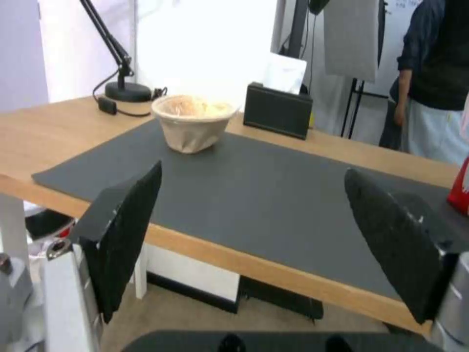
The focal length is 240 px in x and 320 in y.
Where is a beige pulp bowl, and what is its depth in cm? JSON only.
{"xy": [194, 122], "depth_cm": 43.9}
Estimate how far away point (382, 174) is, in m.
0.576
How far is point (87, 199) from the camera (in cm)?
32.3
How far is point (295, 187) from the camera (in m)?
0.453
